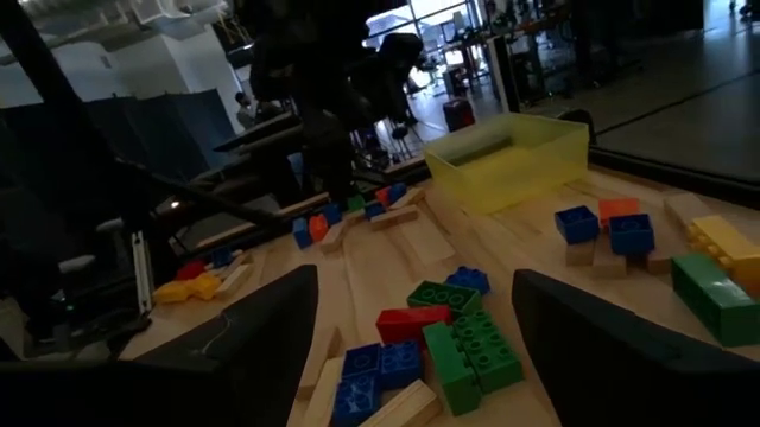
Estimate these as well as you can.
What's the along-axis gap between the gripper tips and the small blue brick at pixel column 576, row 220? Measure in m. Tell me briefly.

Looks like 0.255 m.

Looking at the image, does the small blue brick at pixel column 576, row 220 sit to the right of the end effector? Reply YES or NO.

YES

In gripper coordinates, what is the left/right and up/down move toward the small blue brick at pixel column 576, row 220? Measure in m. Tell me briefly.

Go 0.176 m right and 0.080 m down.

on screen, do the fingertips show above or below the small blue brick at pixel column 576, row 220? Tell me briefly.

The fingertips appear below the small blue brick at pixel column 576, row 220 in the picture.

